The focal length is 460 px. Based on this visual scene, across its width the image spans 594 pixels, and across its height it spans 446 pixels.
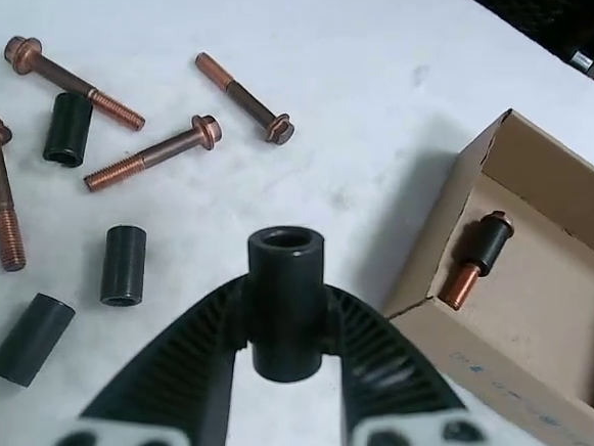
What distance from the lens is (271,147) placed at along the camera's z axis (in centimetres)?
26.8

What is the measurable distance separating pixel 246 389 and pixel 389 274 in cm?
9.8

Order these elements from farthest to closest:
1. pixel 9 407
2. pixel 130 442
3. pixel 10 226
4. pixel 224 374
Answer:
pixel 10 226 → pixel 9 407 → pixel 224 374 → pixel 130 442

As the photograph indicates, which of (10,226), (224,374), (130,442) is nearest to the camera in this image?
(130,442)

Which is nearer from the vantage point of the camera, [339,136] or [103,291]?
[103,291]

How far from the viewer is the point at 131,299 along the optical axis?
20.3cm

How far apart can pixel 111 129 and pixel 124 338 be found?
0.110m

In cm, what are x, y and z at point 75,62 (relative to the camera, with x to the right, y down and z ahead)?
(-12.1, -8.7, 25.8)

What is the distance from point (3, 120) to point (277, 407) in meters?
0.192

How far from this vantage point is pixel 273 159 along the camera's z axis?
0.872 ft

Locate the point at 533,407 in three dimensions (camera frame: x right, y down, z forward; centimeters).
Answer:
(11.0, 8.6, 21.3)

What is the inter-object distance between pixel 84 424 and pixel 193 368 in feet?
0.075

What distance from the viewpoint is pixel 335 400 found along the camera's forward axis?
0.714 ft

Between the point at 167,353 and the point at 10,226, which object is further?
the point at 10,226

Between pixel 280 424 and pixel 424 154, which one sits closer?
pixel 280 424

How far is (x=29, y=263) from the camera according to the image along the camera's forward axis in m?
0.208

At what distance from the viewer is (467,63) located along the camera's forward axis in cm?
35.1

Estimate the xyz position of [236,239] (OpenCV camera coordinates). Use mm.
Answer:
(-31, 9, 239)

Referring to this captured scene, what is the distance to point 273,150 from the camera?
0.268m

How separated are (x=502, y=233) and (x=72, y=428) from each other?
0.245 metres

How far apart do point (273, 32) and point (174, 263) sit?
17.4 cm

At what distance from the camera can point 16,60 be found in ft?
0.775

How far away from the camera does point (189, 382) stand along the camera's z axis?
9.1 cm
